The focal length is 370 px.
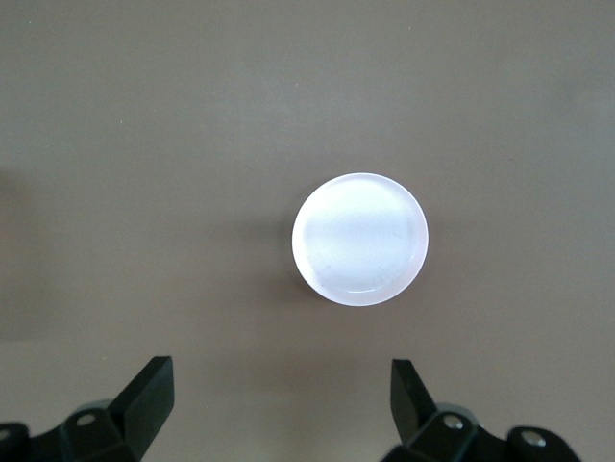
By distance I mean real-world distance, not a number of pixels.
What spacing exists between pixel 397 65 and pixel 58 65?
44.7 cm

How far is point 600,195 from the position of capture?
1.682 feet

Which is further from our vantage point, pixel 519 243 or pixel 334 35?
pixel 519 243

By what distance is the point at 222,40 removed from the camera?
0.480 metres

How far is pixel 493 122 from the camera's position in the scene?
0.496 metres

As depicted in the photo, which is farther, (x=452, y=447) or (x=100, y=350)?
(x=100, y=350)

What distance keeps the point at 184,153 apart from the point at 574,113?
1.729ft

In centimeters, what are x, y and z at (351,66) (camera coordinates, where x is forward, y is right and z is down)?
(48.5, 5.4, -21.6)

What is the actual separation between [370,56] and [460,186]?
0.212 m

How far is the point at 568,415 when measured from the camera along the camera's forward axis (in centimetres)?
57.4

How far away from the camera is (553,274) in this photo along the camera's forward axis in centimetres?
53.4

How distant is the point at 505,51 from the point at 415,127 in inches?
5.87

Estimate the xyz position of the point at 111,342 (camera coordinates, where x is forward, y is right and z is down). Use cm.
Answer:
(55.7, -29.9, 16.5)

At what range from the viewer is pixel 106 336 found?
0.556 m

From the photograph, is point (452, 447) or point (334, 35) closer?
point (452, 447)

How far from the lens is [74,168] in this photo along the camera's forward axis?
51.1cm

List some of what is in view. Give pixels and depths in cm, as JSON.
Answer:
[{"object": "brown bench", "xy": [144, 144], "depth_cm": 50.4}, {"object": "round white plate", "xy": [360, 239], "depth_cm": 52.3}]

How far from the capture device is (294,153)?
0.505 meters
